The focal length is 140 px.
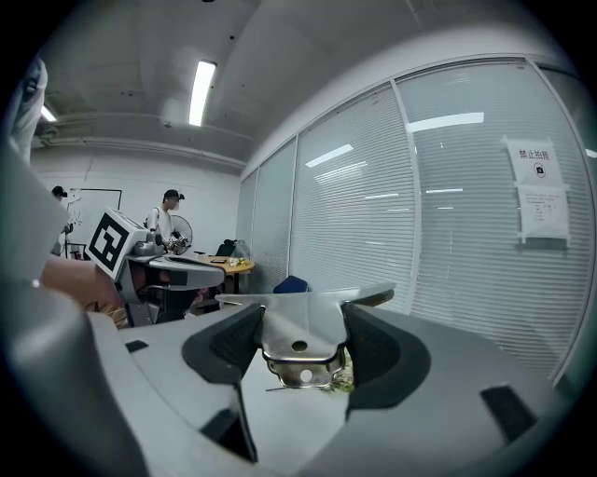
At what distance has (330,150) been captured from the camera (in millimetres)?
1088

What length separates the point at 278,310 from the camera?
0.10 metres

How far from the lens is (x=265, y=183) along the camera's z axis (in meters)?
2.06

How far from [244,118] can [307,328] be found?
11.940ft

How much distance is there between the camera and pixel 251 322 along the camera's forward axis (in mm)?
79

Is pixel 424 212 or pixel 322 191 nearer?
pixel 424 212

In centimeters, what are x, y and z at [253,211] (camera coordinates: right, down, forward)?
(-86.4, -46.6, 238.1)

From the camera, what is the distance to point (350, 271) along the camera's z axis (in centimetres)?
90.3

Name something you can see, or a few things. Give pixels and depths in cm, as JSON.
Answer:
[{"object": "plate", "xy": [298, 337], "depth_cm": 7.5}]

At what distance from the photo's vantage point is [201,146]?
2.53 m

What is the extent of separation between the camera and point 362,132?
33.60 inches

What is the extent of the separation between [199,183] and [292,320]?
3832 mm

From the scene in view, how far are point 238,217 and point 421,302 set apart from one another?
3.47m

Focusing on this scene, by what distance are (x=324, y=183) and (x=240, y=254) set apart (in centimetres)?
247.5

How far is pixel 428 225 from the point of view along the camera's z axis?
56.5cm

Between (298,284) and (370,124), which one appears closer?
(370,124)

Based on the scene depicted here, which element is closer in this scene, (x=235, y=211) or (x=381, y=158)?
(x=381, y=158)

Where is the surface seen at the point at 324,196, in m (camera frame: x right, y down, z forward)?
(0.178, -0.341, 1.126)
